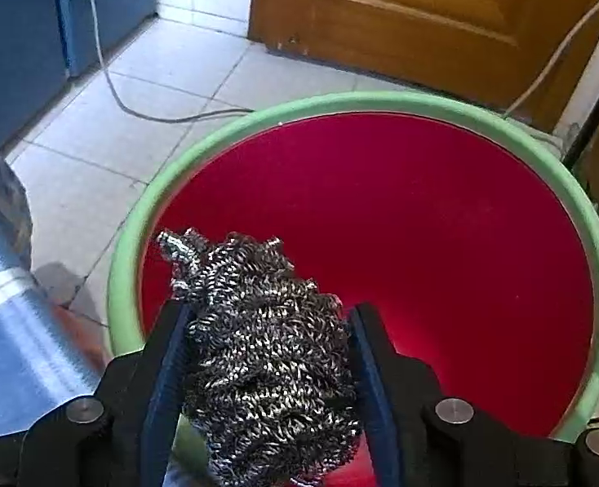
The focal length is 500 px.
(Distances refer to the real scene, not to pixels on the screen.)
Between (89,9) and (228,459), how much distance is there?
1.145 m

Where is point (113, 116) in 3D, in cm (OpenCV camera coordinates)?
(-41.4, -27.8, 104.2)

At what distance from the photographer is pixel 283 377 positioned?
95 mm

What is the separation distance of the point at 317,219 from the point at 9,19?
0.776m

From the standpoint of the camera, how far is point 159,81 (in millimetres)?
1131

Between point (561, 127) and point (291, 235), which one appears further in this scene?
point (561, 127)

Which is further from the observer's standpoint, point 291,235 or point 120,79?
point 120,79

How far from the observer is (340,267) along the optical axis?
403 millimetres

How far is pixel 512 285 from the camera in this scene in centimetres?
30.7

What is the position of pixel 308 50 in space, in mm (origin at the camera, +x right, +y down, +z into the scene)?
(27, -487, 1209)

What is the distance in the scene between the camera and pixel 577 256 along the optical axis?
0.244m

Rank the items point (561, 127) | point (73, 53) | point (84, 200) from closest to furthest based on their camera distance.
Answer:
point (84, 200) → point (73, 53) → point (561, 127)

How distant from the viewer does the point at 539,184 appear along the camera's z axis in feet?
0.877

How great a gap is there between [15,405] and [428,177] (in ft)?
0.897

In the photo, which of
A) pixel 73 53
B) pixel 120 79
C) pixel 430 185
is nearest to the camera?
pixel 430 185

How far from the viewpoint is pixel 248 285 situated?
0.109 m

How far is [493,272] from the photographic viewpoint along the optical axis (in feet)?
1.064

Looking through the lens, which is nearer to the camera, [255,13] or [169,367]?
[169,367]

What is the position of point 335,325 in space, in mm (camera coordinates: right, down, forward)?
(8, 18, 110)

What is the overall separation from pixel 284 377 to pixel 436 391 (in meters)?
0.029

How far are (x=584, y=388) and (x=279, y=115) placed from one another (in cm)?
22.2

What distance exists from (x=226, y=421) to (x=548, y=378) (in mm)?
216

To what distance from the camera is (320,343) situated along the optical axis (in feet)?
0.338
